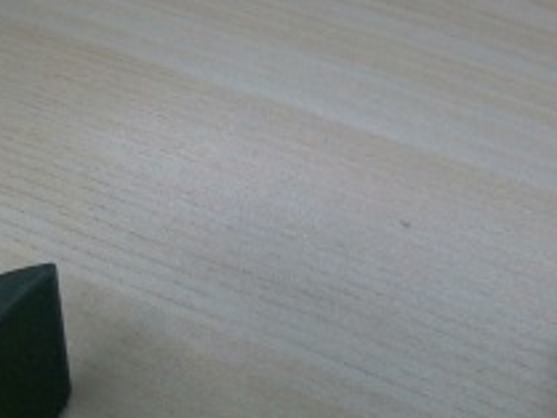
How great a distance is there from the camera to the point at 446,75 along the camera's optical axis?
144 mm

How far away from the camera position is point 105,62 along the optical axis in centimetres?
14.7

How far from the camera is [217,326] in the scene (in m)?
0.112

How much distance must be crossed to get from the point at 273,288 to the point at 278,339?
1.1 cm

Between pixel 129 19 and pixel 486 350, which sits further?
pixel 129 19

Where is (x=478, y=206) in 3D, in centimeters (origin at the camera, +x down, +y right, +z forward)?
(0.0, 4.4, 12.6)

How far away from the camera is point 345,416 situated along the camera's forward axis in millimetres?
103

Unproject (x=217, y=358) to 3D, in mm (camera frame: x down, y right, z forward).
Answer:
(29, -12, 109)

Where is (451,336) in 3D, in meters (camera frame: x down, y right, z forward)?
(0.025, 0.034, 0.111)

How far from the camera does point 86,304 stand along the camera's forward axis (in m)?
0.116

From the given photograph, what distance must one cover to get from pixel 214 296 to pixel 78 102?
2.39 inches

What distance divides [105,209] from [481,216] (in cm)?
8.1

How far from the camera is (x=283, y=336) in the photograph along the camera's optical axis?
0.365 ft

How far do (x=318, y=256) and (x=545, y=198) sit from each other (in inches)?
2.06

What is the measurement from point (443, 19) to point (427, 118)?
0.033 meters

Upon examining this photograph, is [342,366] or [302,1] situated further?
[302,1]

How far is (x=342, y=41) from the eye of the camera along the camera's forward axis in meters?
0.150

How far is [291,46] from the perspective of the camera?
150 millimetres

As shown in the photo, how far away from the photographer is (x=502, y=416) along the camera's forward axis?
0.103 metres

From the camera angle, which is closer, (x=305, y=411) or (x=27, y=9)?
(x=305, y=411)

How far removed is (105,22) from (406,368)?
0.376 ft
